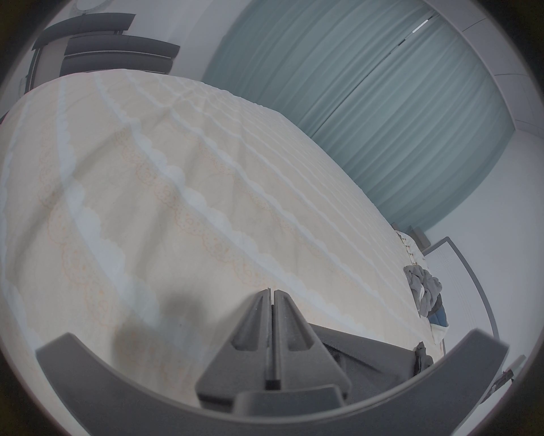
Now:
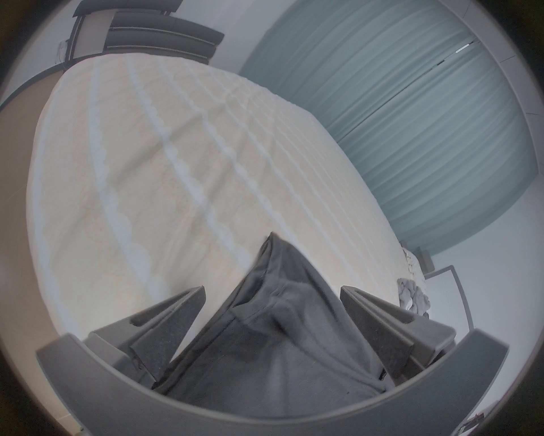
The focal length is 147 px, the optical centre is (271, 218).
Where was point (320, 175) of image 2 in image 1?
[307, 177]
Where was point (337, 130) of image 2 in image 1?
[309, 125]
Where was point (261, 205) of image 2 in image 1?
[238, 252]
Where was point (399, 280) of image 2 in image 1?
[405, 269]
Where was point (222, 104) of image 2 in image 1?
[167, 108]
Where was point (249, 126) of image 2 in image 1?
[206, 131]
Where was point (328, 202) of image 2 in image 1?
[324, 210]
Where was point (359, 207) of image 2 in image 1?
[352, 203]
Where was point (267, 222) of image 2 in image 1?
[254, 279]
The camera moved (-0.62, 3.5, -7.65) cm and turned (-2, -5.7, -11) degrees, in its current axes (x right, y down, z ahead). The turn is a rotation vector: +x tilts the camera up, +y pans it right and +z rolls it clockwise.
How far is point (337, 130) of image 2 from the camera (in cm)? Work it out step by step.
Same point in image 1: (309, 125)
Lens distortion: too large to triangulate
Depth ≈ 123.7 cm
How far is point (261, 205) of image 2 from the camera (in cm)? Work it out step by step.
Same point in image 1: (238, 252)
Lens distortion: small
Corrected for the turn = (238, 252) rotated by (2, 5.7, 11) degrees = (248, 241)
Shift in y = 241 − 205 = 36 px
Pixels from centre = 241 − 218 = 23 px
Depth = (focal length × move down − pixels from centre × move ahead) / shift = (147 × 3.5 − 23 × (-7.65)) / 36 = (514.5 − (-175.95)) / 36 = 690.45 / 36 = 19.2 cm
